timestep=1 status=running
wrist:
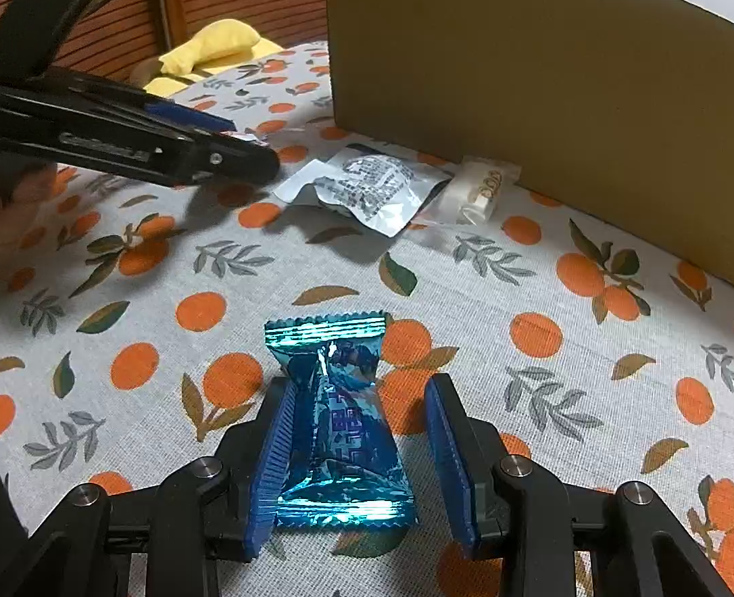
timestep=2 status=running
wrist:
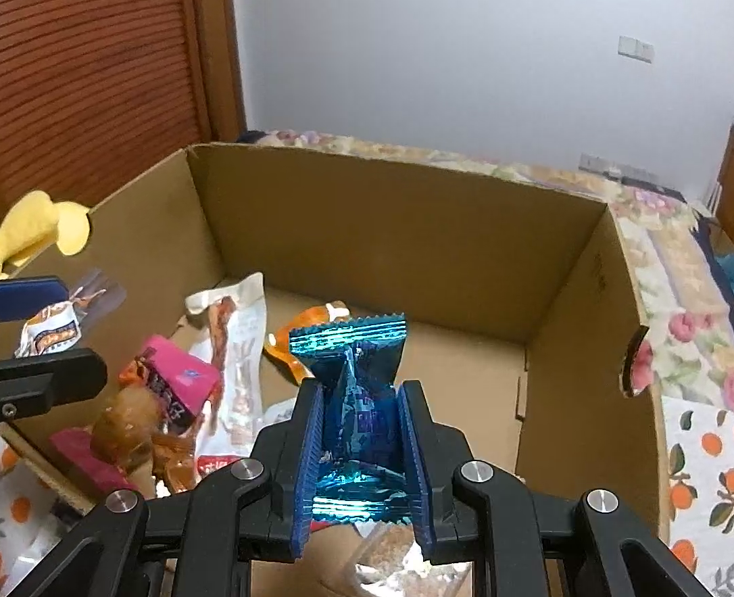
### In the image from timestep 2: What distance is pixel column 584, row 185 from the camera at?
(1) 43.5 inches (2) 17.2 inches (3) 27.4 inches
(1) 43.5 inches

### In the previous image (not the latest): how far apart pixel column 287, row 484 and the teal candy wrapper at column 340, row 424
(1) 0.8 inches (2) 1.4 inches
(1) 0.8 inches

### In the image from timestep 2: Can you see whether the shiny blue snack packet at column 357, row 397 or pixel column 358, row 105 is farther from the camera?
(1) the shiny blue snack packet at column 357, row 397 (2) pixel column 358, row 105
(2) pixel column 358, row 105

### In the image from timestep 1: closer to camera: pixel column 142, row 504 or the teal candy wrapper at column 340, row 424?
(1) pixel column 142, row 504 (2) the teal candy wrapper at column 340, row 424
(1) pixel column 142, row 504

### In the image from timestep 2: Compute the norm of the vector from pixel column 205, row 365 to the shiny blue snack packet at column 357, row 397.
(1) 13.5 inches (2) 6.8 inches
(2) 6.8 inches

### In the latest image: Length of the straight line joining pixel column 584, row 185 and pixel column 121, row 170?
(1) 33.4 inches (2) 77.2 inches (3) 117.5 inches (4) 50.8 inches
(4) 50.8 inches

